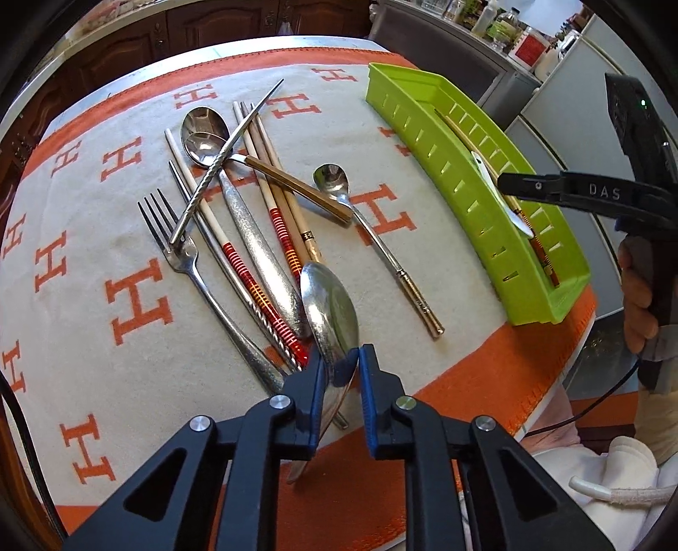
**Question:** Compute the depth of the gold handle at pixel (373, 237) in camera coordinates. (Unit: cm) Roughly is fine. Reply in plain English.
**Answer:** It's about 17 centimetres away.

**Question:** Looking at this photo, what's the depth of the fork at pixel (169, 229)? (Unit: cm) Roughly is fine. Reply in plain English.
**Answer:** 14 centimetres or so.

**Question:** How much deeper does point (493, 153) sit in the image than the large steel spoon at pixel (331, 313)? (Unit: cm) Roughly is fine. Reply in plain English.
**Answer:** Around 11 centimetres deeper.

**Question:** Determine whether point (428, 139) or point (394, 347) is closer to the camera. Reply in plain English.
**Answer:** Closer: point (394, 347)

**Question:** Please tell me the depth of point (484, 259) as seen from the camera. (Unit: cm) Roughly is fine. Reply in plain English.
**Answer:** It's about 19 centimetres away.

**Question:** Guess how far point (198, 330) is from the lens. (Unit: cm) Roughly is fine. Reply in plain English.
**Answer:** I'd estimate 13 centimetres.

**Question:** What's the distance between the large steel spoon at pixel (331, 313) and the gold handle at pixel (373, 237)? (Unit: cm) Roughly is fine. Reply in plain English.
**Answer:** About 7 centimetres.

